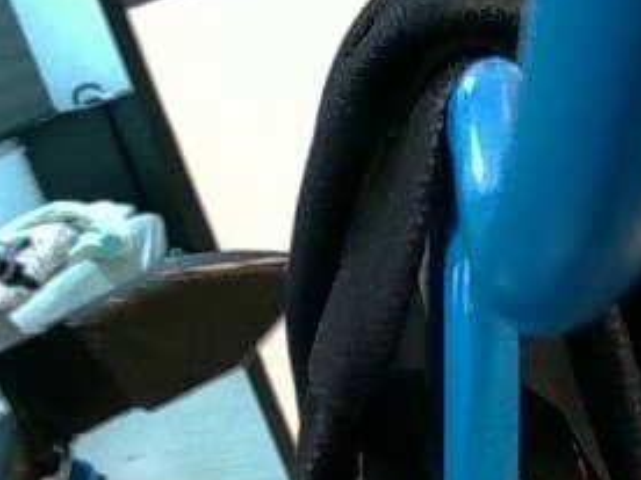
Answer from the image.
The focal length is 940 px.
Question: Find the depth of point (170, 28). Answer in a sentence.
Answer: I'd estimate 103.8 cm.

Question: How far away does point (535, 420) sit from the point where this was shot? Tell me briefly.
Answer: Estimated at 8.1 cm.

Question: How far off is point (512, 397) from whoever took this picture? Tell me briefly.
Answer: 6.7 cm, roughly.

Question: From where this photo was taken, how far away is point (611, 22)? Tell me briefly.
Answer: Approximately 5.5 cm.

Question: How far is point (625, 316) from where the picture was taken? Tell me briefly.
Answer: 10.4 cm or so.

